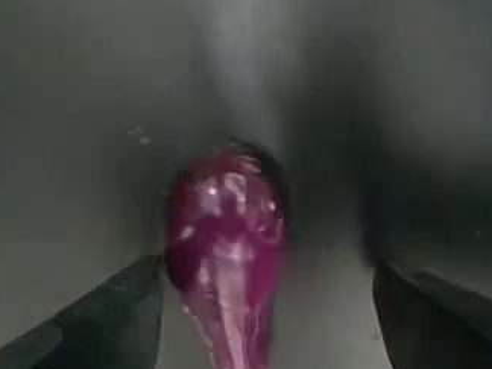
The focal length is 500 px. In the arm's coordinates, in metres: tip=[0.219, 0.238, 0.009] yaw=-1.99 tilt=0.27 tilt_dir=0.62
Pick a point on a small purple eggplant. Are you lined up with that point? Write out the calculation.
Small purple eggplant: pixel (225, 261)
Where the gripper would land: (281, 280)
Gap right in the image ≈ -0.010 m
Gap up in the image ≈ 0.006 m
Image right, in the arm's axes = (cos(yaw), sin(yaw)) = (cos(-1.99), sin(-1.99)) = (-0.407, -0.913)
Image up, in the arm's axes = (-sin(yaw), cos(yaw)) = (0.913, -0.407)
Move = gap right × image right + gap up × image up = -0.010 × (-0.407, -0.913) + 0.006 × (0.913, -0.407) = (0.010, 0.007) m
Target = tip + move = (0.219, 0.238) + (0.010, 0.007) = (0.229, 0.245) m
Length of the move = √(0.010² + 0.007²) = 0.012 m
Lined up (within 0.02 m)? 0.012 < 0.02, so yes
